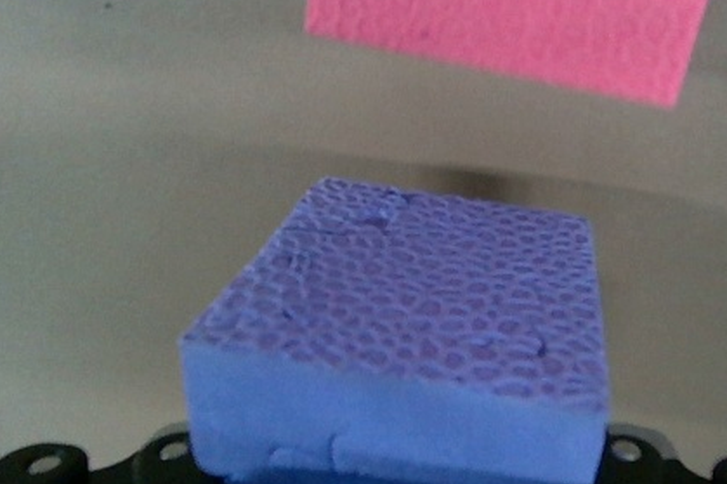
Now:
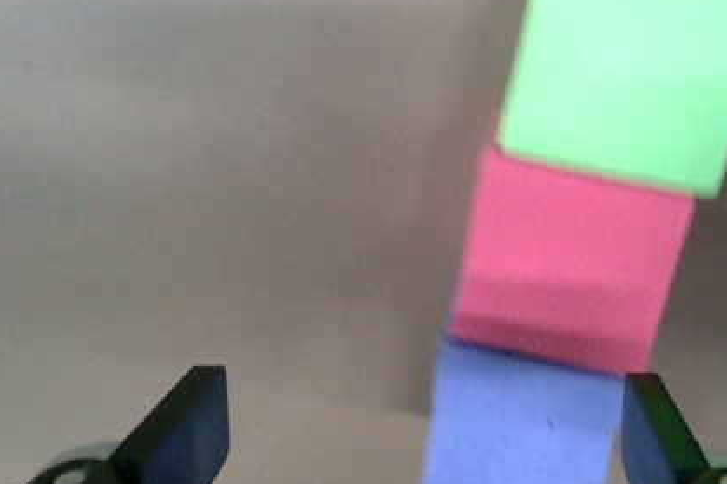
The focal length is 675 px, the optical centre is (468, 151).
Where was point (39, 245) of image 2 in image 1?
out of view
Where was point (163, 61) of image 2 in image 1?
out of view
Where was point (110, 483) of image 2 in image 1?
on the gripper
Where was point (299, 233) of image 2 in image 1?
out of view
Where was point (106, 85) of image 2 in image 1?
out of view
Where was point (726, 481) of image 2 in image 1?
on the gripper
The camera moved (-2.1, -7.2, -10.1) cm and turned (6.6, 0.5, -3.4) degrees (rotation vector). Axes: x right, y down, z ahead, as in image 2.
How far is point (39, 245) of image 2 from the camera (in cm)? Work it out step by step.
Same point in image 1: out of view, so can't triangulate
Depth by eye ≈ 28.7 cm
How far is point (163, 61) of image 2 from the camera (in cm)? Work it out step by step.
Same point in image 1: out of view, so can't triangulate
Depth by eye ≈ 25.6 cm
